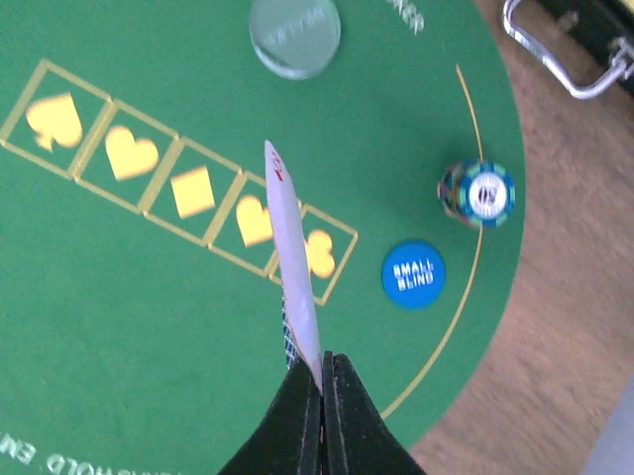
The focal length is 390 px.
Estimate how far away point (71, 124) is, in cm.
23.5
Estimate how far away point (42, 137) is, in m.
0.233
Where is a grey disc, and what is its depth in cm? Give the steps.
Location: (294, 35)
Endpoints: (251, 40), (340, 40)
Span in pixels = 340 - 251 = 89 px
Physical span ≈ 6.0 cm
Depth = focal length * physical span / span in pixels = 390 * 6.0 / 89 = 26.3 cm
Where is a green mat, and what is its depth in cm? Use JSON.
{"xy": [119, 327], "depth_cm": 24.7}
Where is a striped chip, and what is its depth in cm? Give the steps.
Location: (479, 193)
Endpoints: (486, 162), (486, 226)
Span in pixels = 226 - 162 = 64 px
Physical span ≈ 4.0 cm
Depth = focal length * physical span / span in pixels = 390 * 4.0 / 64 = 24.4 cm
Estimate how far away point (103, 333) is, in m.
0.245
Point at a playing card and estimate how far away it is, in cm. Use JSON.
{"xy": [292, 257], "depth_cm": 10.0}
